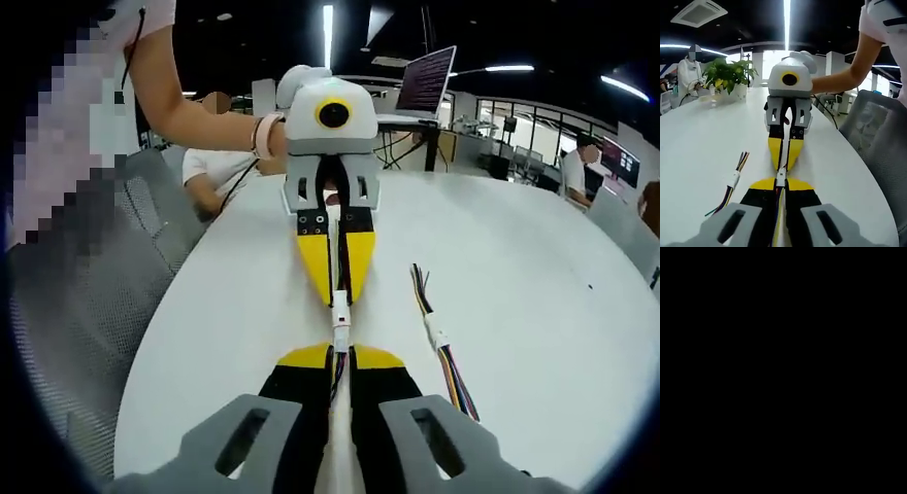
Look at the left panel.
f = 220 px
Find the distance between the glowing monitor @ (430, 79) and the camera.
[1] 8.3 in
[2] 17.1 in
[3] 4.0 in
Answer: 2
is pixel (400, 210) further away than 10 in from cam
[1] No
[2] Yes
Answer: 2
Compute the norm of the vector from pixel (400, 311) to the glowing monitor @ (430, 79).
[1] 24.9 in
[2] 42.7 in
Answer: 1
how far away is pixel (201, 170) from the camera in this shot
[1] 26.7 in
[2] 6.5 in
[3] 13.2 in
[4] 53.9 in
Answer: 1
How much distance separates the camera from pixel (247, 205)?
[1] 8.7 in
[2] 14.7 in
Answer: 2
